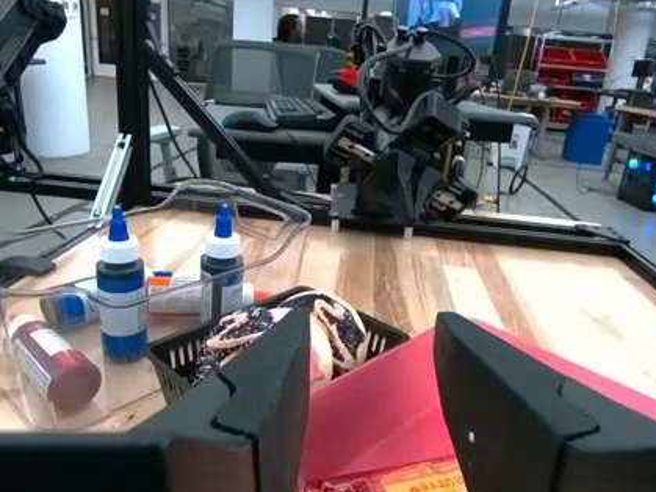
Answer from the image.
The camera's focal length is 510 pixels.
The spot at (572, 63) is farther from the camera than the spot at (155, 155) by 144.8 in.
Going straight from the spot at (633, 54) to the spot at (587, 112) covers 22.6 in.
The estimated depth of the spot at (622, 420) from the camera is 2.5 in.
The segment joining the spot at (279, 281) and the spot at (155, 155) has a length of 15.8 in.
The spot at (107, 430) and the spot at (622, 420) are 13.4 in apart.
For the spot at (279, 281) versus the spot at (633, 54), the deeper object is the spot at (633, 54).
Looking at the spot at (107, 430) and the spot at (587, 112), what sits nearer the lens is the spot at (107, 430).
